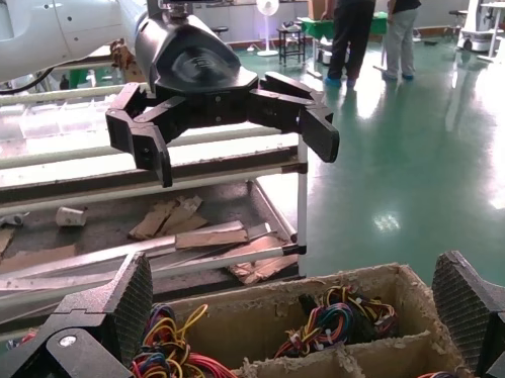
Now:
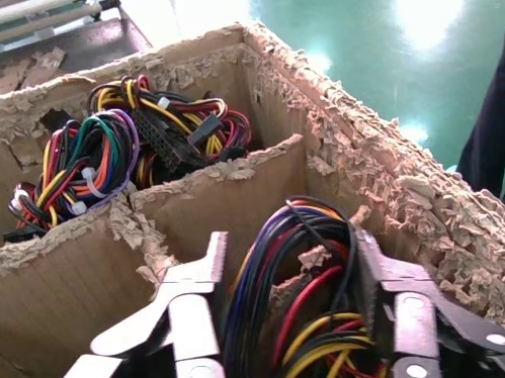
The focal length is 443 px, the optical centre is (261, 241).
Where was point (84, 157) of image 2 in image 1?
[327, 323]
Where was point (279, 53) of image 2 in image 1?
[421, 287]
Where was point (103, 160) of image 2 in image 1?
[338, 327]
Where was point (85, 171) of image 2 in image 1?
[327, 330]
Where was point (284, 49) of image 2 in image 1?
[423, 285]
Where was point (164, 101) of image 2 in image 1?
[358, 299]
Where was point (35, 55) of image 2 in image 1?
[180, 199]
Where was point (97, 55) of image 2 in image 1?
[227, 207]
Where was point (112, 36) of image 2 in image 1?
[240, 194]
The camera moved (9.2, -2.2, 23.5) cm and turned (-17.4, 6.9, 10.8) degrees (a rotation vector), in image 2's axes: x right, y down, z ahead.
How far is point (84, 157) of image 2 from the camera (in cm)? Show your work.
Match in image 1: (327, 323)
Lens distortion: small
Without the rotation = (327, 323) rotated by (17.4, -6.9, -10.8) degrees = (274, 179)
Parallax in x = 274 − 84 = 190 px
Pixels from centre = 274 − 261 = 13 px
Depth = (focal length × move right − pixels from centre × move ahead) ÷ parallax = (443 × 9.2 − 13 × 23.5) ÷ 190 = (4075.6 − 305.5) ÷ 190 = 3770.1 ÷ 190 = 19.8 cm
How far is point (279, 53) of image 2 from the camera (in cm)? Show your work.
Match in image 1: (421, 287)
Lens distortion: small
Without the rotation = (421, 287) rotated by (17.4, -6.9, -10.8) degrees = (359, 127)
Parallax in x = 359 − 279 = 80 px
Pixels from centre = 359 − 261 = 98 px
Depth = (focal length × move right − pixels from centre × move ahead) ÷ parallax = (443 × 9.2 − 98 × 23.5) ÷ 80 = (4075.6 − 2303) ÷ 80 = 1772.6 ÷ 80 = 22.2 cm
